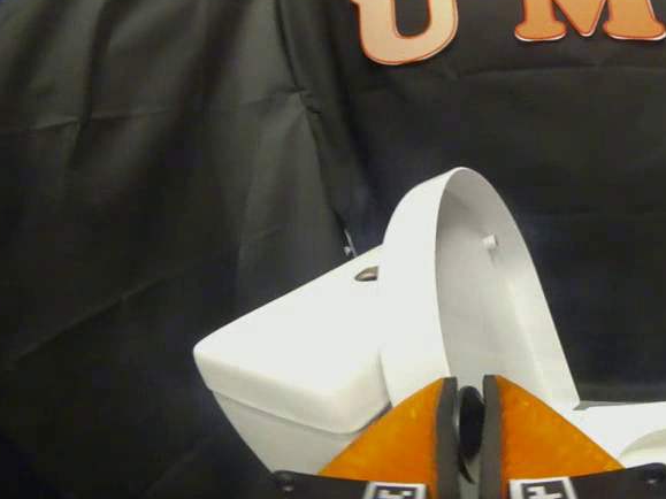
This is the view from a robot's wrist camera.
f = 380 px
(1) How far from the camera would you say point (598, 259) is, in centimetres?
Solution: 76.2cm or so.
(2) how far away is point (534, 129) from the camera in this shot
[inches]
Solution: Roughly 28.6in.
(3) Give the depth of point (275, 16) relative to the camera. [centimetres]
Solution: Estimated at 89.1cm.
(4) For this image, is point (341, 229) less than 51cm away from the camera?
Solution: no
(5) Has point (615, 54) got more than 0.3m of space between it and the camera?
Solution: yes
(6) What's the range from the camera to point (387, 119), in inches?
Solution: Roughly 36.2in from the viewpoint.
